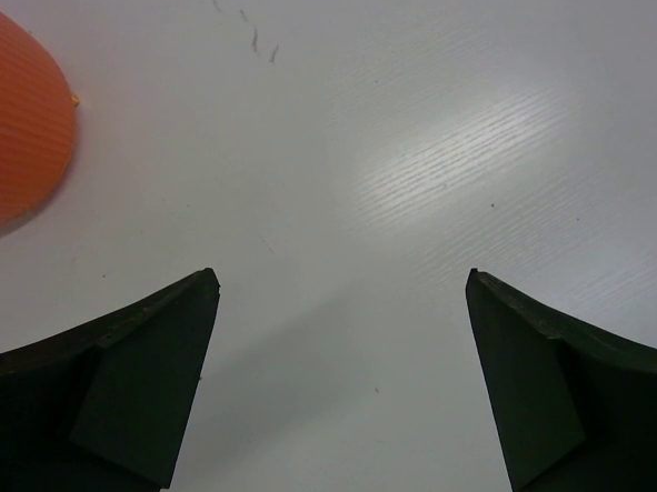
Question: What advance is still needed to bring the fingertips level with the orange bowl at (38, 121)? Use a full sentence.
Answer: The axial distance from the jaws to the orange bowl is 13.6 centimetres.

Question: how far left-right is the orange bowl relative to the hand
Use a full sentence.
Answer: Measured left/right from the fingertips, the orange bowl sits 18.6 centimetres left.

